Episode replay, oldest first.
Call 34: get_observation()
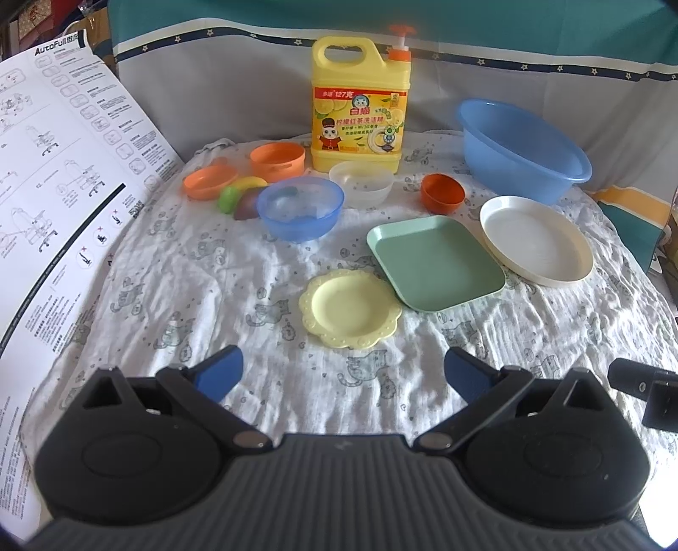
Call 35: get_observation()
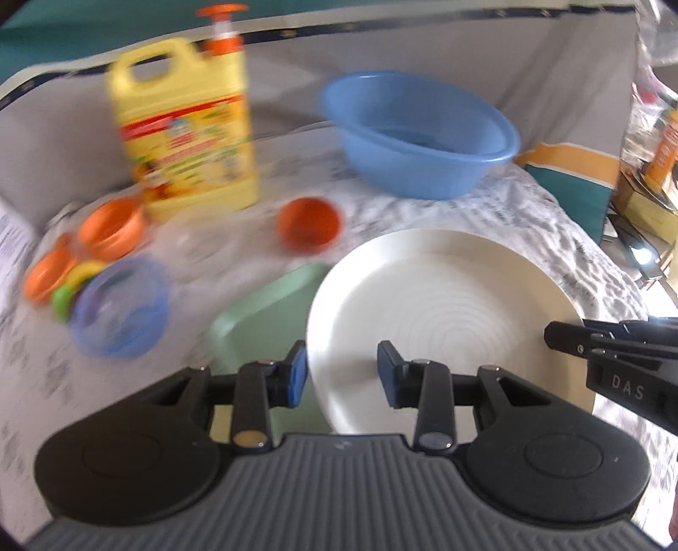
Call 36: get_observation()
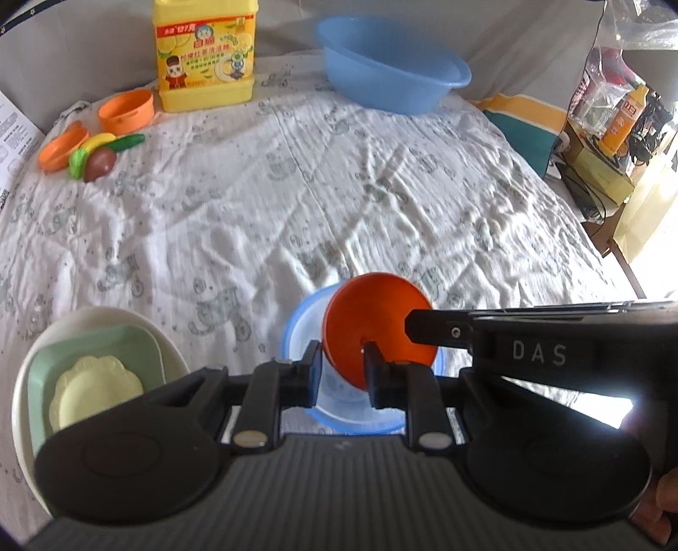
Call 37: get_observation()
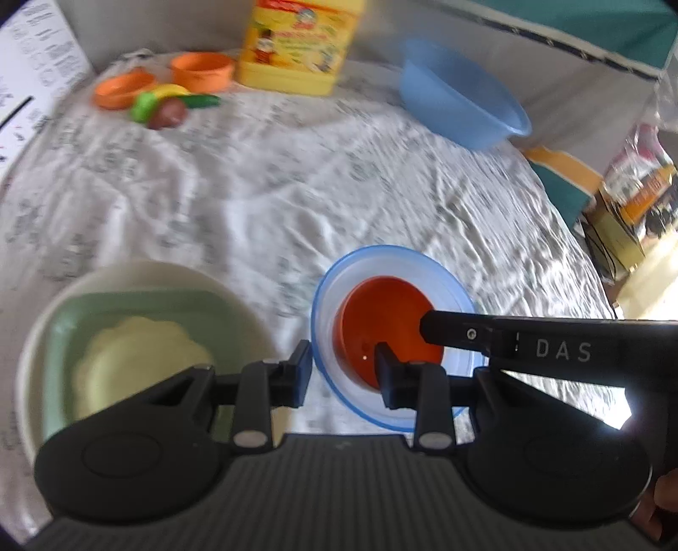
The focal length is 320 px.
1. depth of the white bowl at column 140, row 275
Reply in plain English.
It's roughly 18.6 centimeters from the lens.
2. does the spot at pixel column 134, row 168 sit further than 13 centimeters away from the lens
yes
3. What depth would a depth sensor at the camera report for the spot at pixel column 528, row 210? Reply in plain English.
It's 44.8 centimeters away.
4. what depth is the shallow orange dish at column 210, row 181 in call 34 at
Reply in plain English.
About 48.3 centimeters.
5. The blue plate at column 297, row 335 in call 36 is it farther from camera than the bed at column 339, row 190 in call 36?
no
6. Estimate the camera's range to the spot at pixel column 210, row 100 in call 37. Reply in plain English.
33.5 centimeters.
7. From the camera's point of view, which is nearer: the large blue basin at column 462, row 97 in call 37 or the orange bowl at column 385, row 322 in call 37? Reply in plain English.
That's the orange bowl.
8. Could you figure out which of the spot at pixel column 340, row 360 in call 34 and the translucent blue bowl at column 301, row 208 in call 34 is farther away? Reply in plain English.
Probably the translucent blue bowl at column 301, row 208 in call 34.
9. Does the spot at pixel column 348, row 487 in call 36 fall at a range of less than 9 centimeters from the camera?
yes
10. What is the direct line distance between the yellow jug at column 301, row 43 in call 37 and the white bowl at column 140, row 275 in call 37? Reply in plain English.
That's roughly 37.2 centimeters.
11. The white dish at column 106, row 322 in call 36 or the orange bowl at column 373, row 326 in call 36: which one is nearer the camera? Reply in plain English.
I'd say the orange bowl.
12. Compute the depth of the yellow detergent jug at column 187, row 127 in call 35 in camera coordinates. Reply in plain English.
It's about 28.3 centimeters away.
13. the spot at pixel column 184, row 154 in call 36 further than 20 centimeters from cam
yes
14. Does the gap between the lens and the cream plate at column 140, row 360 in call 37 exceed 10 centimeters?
yes
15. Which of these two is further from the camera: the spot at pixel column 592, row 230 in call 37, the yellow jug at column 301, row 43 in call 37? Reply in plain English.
The spot at pixel column 592, row 230 in call 37 is the more distant one.
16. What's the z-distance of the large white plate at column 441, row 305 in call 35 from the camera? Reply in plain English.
19.1 centimeters, roughly.
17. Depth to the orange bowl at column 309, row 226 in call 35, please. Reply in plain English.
It's roughly 33.8 centimeters from the lens.
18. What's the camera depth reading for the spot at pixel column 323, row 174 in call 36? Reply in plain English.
It's 35.3 centimeters away.
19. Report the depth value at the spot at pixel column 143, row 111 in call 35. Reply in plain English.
I'd estimate 25.1 centimeters.
